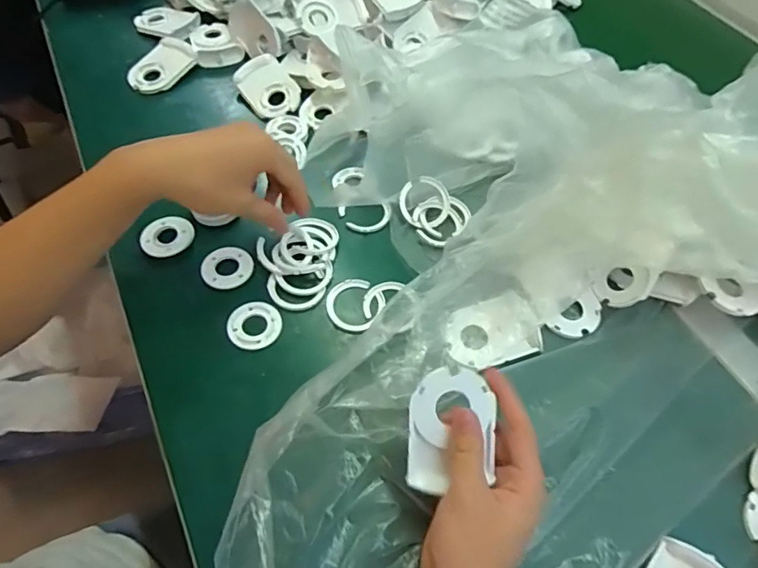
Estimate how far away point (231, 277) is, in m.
0.455
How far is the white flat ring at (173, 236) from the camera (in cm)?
46.8
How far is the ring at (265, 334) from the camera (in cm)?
42.9
